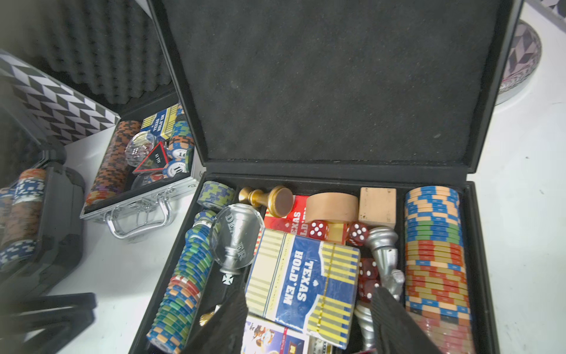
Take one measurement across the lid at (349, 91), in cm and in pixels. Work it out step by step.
True span ≈ 29.1 cm
Opposite edges: (177, 91), (497, 91)
Span in pixels = 497 - 177 = 320 px
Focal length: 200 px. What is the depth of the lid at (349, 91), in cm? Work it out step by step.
Distance from the camera = focal length · true span / span in pixels = 200 · 29.1 / 320 = 18.2 cm
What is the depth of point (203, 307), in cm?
21.0
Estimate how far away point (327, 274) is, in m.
0.163
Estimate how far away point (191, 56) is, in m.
0.208
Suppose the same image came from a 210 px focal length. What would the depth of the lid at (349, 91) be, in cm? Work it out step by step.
Distance from the camera = focal length · true span / span in pixels = 210 · 29.1 / 320 = 19.1 cm
